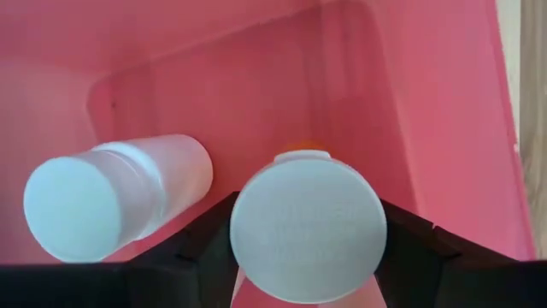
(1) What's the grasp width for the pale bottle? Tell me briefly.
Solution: 3.6 centimetres or so.
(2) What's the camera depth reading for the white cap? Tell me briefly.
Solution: Roughly 7.7 centimetres.
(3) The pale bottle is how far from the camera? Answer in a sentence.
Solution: I'd estimate 8.4 centimetres.
